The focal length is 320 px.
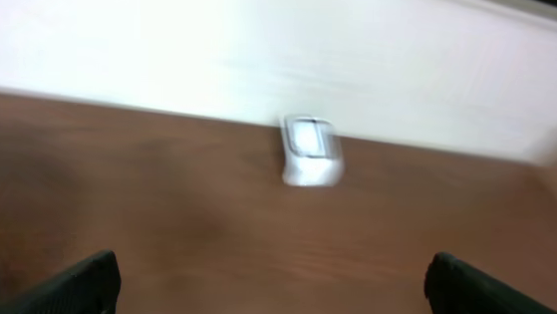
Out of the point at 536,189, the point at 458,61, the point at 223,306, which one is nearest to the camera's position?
the point at 223,306

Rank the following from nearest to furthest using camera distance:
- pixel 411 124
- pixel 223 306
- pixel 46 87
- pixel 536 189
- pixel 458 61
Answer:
pixel 223 306
pixel 46 87
pixel 458 61
pixel 411 124
pixel 536 189

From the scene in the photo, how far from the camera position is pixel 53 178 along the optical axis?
0.510 m

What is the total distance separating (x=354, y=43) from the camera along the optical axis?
59.8 cm

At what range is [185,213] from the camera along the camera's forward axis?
0.542 meters

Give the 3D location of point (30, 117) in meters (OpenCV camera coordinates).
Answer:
(-0.449, -0.072, 0.567)

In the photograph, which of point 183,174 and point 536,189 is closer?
point 183,174

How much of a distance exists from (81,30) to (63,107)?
0.554 feet

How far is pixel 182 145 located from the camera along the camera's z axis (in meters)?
0.632

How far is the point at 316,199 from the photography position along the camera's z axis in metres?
0.646

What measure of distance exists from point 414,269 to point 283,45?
0.480 m

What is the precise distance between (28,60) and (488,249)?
3.178 ft

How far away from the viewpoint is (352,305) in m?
0.529

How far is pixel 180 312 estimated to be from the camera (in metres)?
0.447

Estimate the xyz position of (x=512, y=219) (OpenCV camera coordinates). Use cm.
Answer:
(56.3, 15.1, 78.7)

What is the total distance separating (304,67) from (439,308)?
22.73 inches

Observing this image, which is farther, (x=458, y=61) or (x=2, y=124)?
(x=458, y=61)

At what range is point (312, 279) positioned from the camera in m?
0.537

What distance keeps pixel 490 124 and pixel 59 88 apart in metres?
0.983

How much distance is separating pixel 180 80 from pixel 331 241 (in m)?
0.413

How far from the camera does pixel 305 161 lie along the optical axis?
0.611m

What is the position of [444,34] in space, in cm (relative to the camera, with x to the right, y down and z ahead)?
(31.1, -23.0, 60.7)

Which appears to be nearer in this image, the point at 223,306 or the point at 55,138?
the point at 223,306
